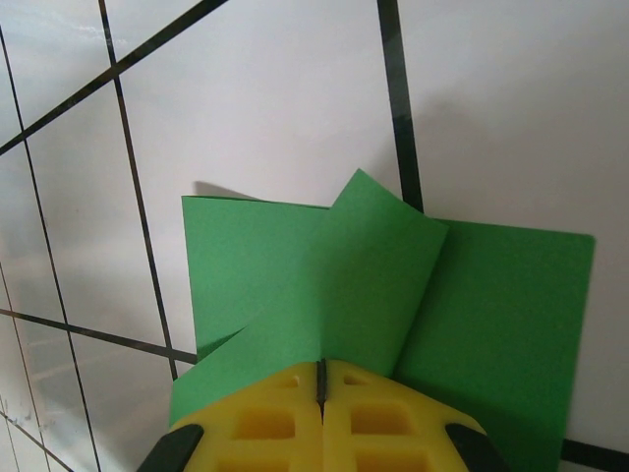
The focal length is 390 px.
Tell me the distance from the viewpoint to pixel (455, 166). 6.8 cm
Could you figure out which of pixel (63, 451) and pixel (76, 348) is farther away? pixel (63, 451)
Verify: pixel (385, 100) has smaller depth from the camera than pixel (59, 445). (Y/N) Y
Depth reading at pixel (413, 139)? 7.2 cm
